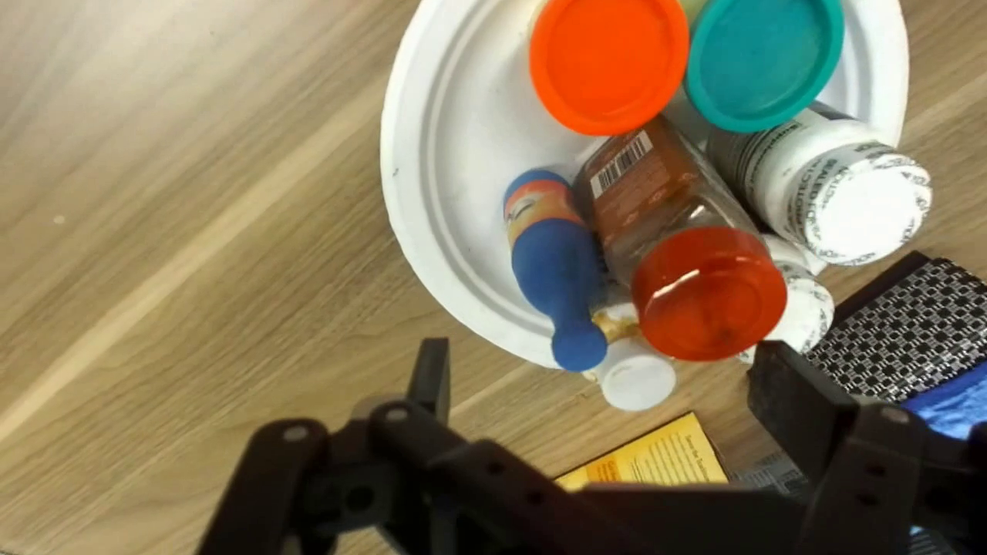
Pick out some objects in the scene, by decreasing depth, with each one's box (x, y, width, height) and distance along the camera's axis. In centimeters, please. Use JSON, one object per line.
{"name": "yellow box", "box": [556, 412, 171, 79], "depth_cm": 33.1}
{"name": "black patterned pouch", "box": [806, 252, 181, 151], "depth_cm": 26.7}
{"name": "blue fabric", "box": [902, 361, 85, 78], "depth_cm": 25.1}
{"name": "white plate", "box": [381, 0, 527, 368], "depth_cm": 23.8}
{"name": "white-capped small bottle", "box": [737, 234, 98, 130], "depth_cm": 20.4}
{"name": "white-capped small bottle", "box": [582, 281, 94, 131], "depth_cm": 19.9}
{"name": "blue toy bottle", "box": [504, 170, 104, 202], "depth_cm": 19.7}
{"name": "teal-lidded container", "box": [685, 0, 159, 133], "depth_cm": 18.8}
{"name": "white-capped small bottle", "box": [707, 103, 224, 163], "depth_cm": 18.1}
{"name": "orange-lidded container", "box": [529, 0, 160, 136], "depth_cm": 17.9}
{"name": "orange-lidded container", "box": [575, 116, 212, 245], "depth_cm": 16.1}

